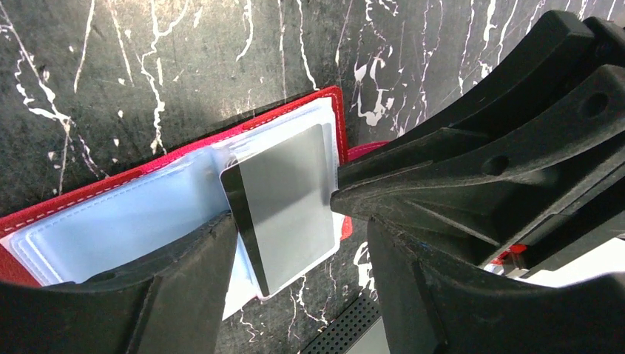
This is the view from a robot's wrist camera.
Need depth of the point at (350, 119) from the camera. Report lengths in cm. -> Approximately 18.3 cm.
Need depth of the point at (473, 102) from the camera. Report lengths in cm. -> Approximately 14.0 cm.
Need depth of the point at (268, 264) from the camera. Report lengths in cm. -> Approximately 16.5 cm.
